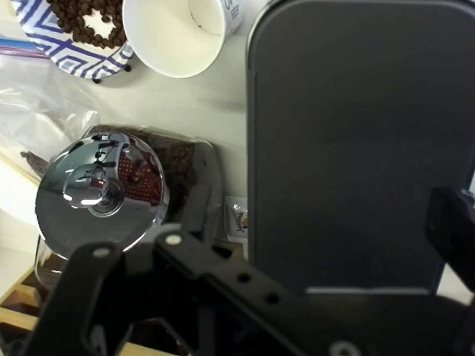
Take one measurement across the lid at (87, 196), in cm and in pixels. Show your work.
Real size ≈ 12.3 cm
Endpoints: (35, 209), (163, 178)
Apparent size = sqrt((163 - 35)^2 + (209 - 178)^2) = 132 px
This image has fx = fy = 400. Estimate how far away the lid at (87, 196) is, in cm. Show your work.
Depth = focal length * real size / apparent size = 400 * 12.3 / 132 = 37.3 cm
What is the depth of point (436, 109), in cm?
19.2
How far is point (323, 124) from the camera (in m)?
0.21
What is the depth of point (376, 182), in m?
0.22
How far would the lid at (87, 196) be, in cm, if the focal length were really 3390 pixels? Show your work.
Depth = focal length * real size / apparent size = 3390 * 12.3 / 132 = 315.9 cm
